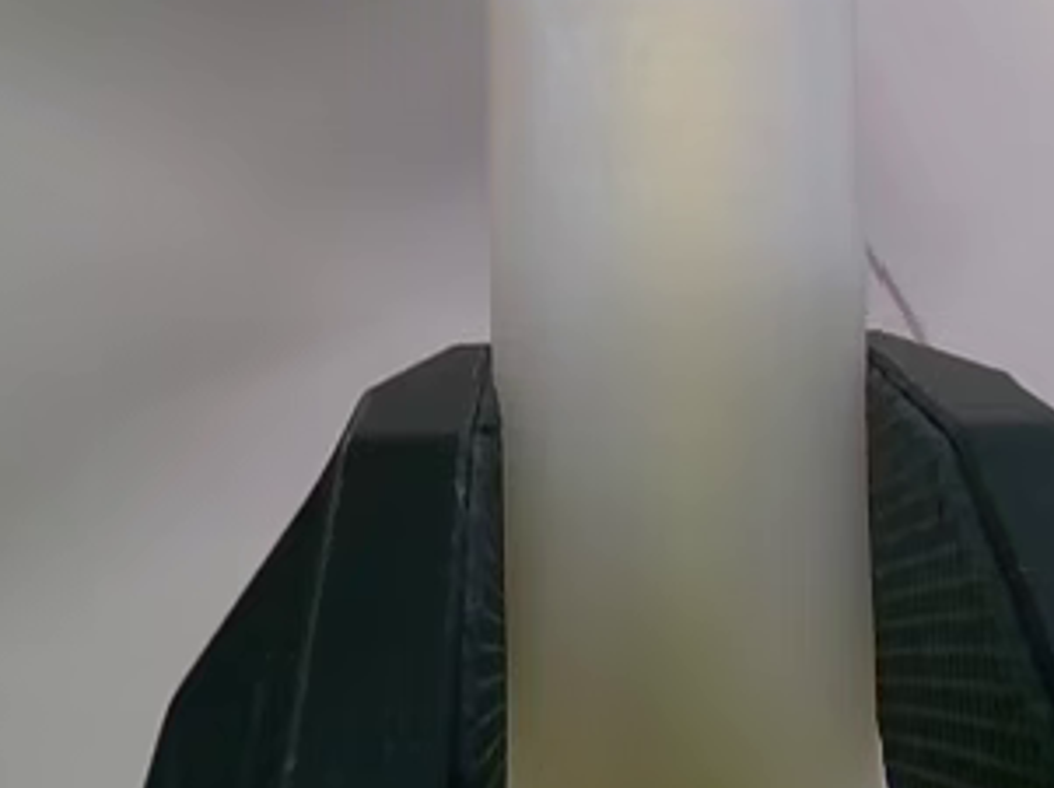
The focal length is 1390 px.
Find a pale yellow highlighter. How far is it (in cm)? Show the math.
Pixel: (674, 127)
Edge pixels: (493, 272), (861, 265)
Size in pixels = sqrt((861 - 493)^2 + (272 - 265)^2) = 368 px
Actual size ≈ 2.3 cm
Depth = focal length * actual size / size in pixels = 1390 * 2.3 / 368 = 8.7 cm
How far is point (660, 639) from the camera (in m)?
0.08
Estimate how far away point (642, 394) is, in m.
0.08
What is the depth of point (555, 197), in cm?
8.6
